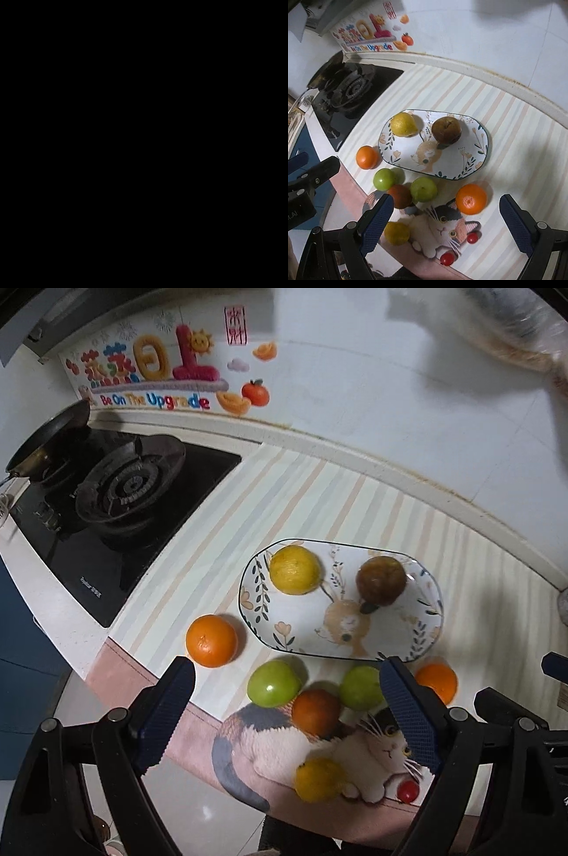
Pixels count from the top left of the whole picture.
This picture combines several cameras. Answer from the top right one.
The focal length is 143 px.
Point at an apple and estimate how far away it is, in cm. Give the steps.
Location: (446, 130)
Edge pixels: (441, 117), (451, 144)
Size in the image = √((451 − 441)² + (144 − 117)²) = 29 px
Actual size ≈ 6.3 cm
Distance = focal length × actual size ÷ size in the image = 143 × 6.3 ÷ 29 = 31.1 cm
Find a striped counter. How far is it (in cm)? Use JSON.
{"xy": [527, 147], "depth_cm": 31.5}
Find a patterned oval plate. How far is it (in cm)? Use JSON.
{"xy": [470, 158], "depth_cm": 31.9}
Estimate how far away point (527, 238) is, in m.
0.063
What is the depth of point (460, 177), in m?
0.292
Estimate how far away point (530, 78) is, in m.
0.284
